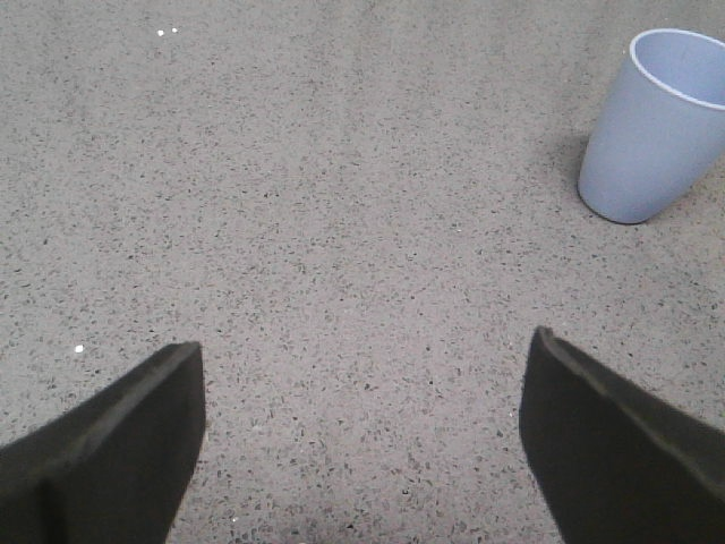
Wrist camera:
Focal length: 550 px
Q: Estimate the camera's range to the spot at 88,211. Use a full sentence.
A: The distance from the camera to the spot at 88,211 is 335 millimetres.
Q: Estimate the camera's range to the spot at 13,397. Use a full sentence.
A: The distance from the camera to the spot at 13,397 is 260 millimetres.
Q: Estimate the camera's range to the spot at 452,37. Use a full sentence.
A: The distance from the camera to the spot at 452,37 is 508 millimetres.
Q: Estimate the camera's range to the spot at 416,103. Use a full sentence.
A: The distance from the camera to the spot at 416,103 is 440 millimetres.
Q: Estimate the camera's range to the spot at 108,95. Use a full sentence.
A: The distance from the camera to the spot at 108,95 is 404 millimetres.
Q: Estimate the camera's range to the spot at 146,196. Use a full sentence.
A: The distance from the camera to the spot at 146,196 is 347 millimetres.
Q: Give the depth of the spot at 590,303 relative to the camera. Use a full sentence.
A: The distance from the camera to the spot at 590,303 is 332 millimetres.
